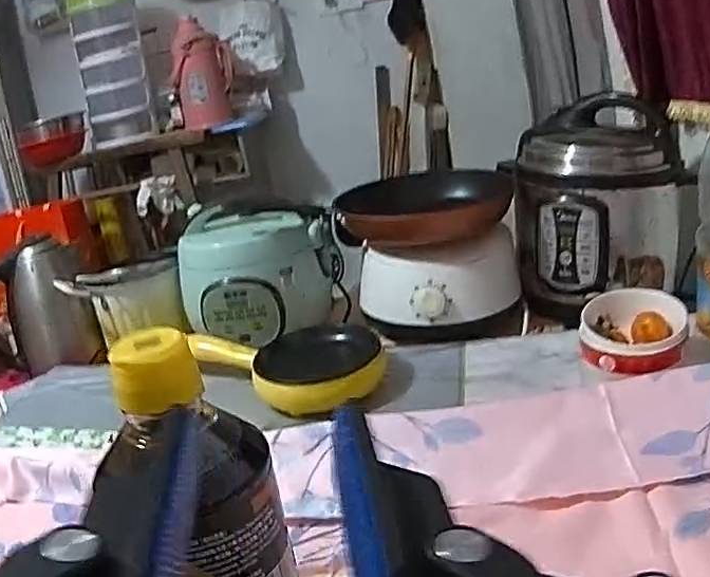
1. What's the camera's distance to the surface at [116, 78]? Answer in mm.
2008 millimetres
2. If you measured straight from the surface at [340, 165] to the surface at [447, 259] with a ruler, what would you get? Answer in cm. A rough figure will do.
170 centimetres
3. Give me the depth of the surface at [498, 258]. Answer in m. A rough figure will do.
0.85 metres
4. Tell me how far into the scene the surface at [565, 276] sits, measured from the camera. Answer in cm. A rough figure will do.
82 centimetres
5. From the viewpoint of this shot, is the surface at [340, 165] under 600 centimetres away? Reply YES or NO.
YES
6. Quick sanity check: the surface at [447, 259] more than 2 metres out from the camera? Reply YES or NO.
NO
